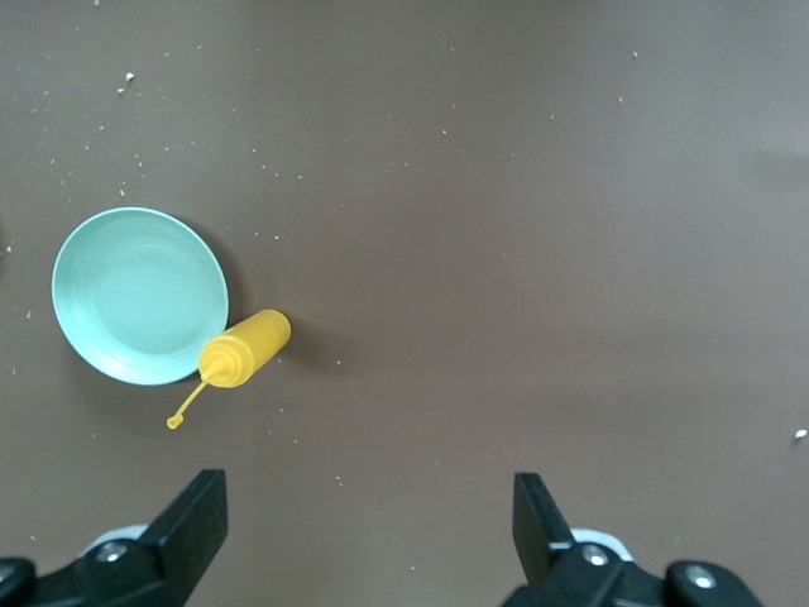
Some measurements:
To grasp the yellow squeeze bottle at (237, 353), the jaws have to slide left.
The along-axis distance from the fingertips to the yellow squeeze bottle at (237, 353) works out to 0.251 meters.
